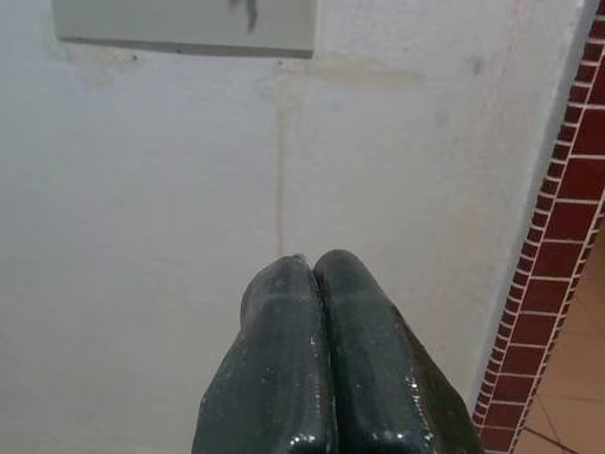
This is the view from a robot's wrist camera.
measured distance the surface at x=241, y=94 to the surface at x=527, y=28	31 cm
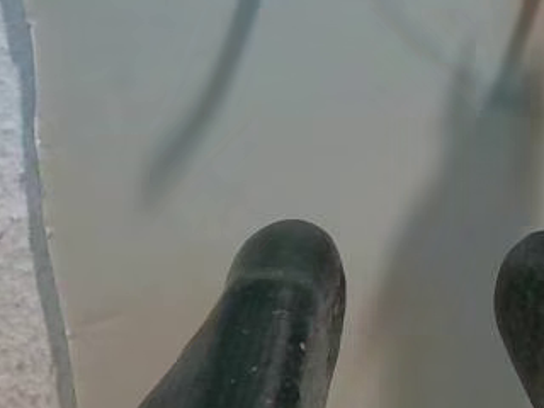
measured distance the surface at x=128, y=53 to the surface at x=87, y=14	1 cm
